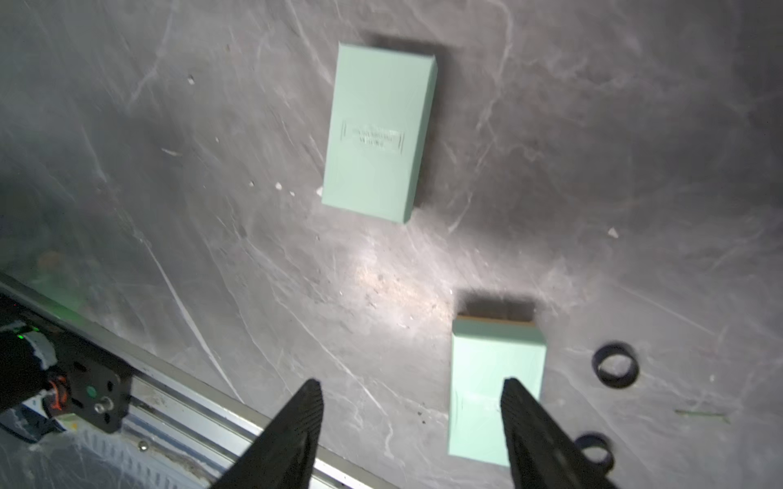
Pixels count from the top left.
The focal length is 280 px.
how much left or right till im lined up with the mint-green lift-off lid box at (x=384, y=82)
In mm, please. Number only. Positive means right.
-11
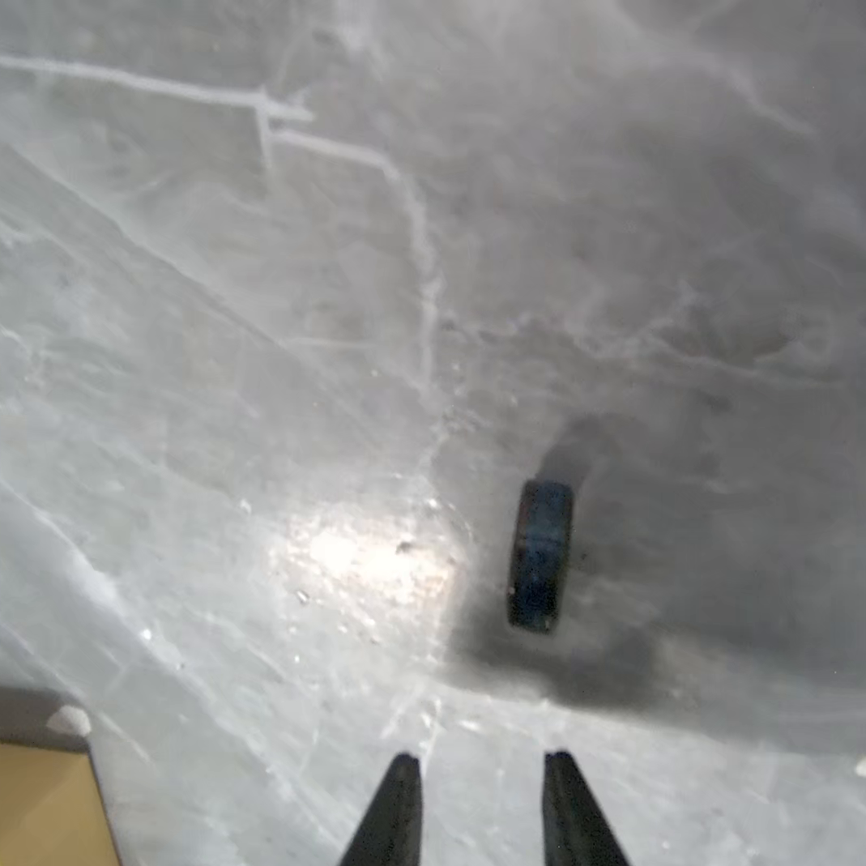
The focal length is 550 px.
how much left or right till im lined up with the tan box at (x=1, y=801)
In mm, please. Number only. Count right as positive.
-106
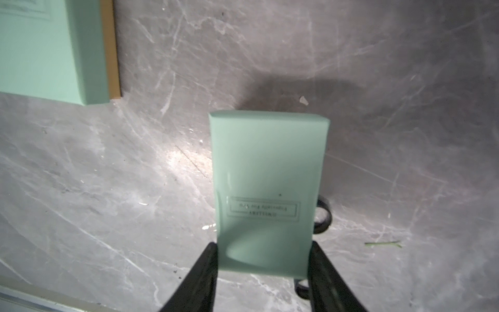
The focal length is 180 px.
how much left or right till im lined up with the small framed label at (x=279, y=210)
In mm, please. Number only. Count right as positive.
10
